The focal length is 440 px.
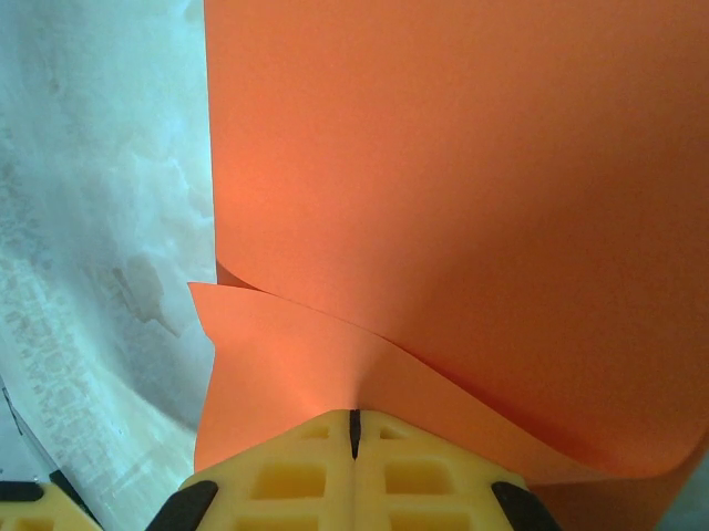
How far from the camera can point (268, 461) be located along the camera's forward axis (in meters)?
0.07

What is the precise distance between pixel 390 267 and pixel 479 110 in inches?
1.16

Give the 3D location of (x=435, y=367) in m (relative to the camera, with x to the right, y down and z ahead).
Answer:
(0.014, 0.017, 0.077)

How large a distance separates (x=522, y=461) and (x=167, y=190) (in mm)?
107

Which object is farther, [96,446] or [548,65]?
[96,446]

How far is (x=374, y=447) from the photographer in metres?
0.07

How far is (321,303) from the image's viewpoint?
9.0 cm

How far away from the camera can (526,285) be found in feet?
0.20

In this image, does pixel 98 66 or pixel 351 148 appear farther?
pixel 98 66

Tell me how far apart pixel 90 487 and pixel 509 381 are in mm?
423

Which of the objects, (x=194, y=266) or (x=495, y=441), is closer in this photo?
(x=495, y=441)

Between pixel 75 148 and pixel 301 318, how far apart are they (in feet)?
0.40

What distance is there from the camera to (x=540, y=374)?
0.212 feet

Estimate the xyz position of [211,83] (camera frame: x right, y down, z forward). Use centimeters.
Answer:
(-3.1, -4.0, 9.3)

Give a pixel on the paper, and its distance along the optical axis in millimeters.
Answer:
[465, 188], 62 millimeters

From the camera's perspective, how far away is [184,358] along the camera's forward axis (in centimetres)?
14.8

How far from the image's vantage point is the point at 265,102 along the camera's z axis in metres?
0.08

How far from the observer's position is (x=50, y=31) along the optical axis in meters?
0.14
